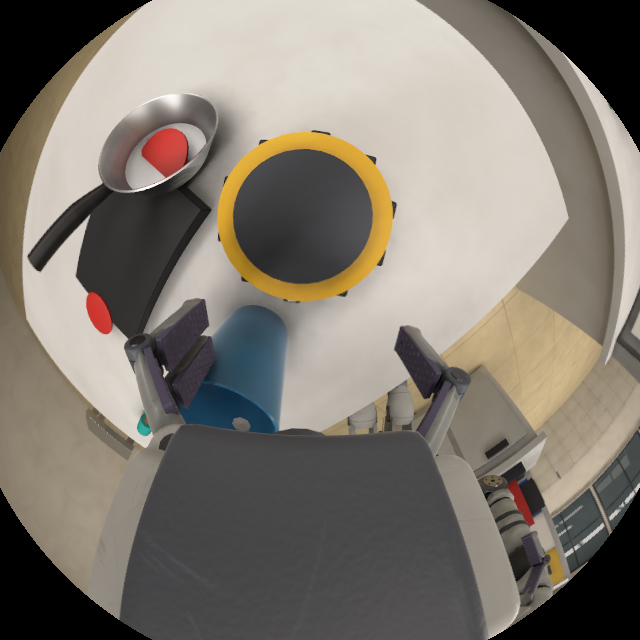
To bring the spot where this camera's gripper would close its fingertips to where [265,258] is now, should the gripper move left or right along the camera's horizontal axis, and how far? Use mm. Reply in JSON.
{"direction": "left", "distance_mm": 22}

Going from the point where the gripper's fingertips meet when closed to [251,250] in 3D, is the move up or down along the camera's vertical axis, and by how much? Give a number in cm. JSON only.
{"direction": "up", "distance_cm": 5.0}

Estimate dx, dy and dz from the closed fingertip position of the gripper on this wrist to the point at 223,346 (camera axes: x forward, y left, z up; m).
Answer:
(0.023, 0.064, -0.011)

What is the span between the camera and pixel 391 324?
0.824 feet

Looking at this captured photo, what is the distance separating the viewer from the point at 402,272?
0.222 meters

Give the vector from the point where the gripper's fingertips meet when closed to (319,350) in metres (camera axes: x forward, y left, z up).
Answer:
(0.134, -0.009, -0.028)

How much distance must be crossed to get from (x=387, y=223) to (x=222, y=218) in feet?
0.357

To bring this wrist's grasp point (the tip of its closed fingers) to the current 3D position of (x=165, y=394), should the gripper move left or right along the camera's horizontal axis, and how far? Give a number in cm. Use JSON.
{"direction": "left", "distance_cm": 3.6}

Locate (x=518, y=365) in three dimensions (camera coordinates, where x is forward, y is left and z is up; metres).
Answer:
(1.423, -1.881, -0.431)

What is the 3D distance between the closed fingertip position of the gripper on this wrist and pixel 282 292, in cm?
3.7

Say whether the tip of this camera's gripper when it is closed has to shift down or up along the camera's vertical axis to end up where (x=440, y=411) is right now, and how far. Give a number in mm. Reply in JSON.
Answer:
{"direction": "down", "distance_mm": 26}

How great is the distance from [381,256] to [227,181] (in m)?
0.114

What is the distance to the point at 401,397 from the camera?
2.390 feet

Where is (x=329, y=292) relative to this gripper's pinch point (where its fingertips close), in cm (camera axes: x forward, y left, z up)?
(1.7, -1.7, 2.8)

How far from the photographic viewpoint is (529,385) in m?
1.600

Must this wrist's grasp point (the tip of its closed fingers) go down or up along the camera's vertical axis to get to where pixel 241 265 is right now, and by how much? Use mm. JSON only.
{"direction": "up", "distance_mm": 46}

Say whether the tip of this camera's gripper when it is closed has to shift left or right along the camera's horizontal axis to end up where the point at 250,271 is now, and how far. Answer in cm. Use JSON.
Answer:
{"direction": "left", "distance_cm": 3.8}

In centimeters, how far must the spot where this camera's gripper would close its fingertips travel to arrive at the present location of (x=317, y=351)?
13.8

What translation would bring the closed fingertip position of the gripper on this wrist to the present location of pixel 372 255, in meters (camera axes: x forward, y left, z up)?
(0.006, -0.045, 0.052)

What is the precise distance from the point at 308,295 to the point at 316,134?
0.110m
